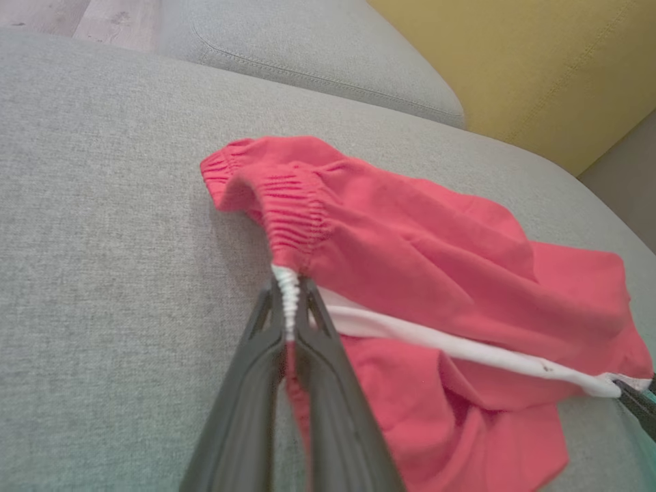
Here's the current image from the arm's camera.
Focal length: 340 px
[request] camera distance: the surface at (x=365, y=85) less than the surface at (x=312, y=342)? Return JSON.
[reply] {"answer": false}
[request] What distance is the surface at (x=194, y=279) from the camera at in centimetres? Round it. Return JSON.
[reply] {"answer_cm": 15}
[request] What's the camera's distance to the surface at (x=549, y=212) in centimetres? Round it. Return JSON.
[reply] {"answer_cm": 38}
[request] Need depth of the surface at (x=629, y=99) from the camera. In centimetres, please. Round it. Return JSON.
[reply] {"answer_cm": 66}
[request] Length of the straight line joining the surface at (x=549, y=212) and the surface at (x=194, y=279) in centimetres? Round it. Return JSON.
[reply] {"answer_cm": 37}
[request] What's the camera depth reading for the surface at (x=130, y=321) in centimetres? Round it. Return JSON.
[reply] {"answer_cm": 13}
